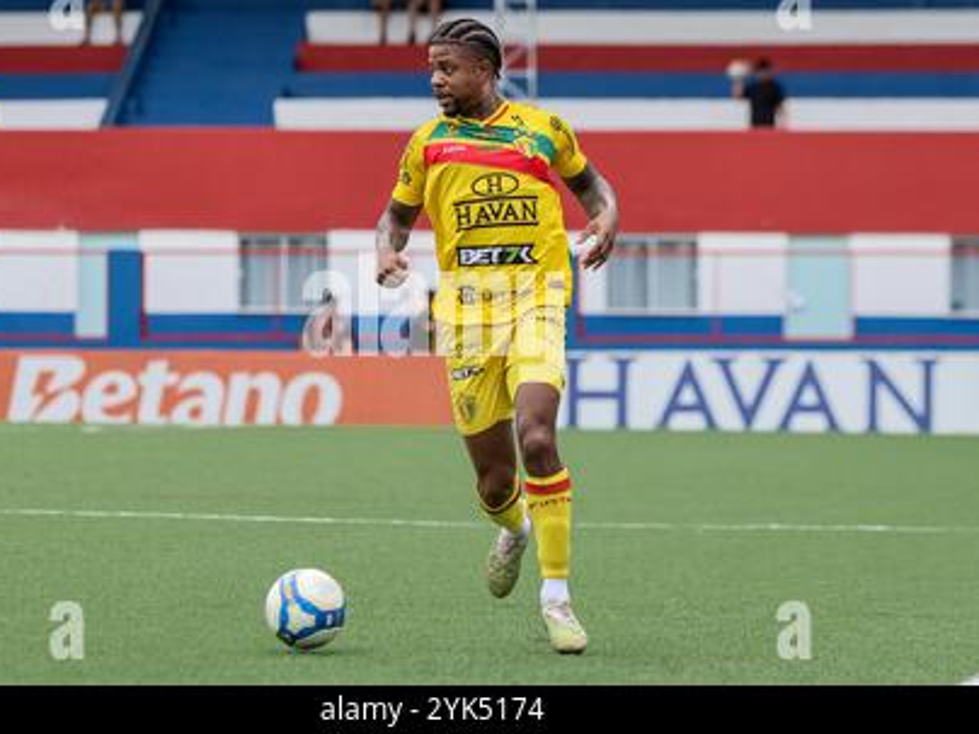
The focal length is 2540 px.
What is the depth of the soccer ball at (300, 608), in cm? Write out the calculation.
Endpoints: (264, 610), (347, 610)
Actual span: about 28.4 cm
Apparent span = 347 - 264 = 83 px
Distance from the camera = focal length * actual span / apparent span = 2540 * 28.4 / 83 = 869.1 cm
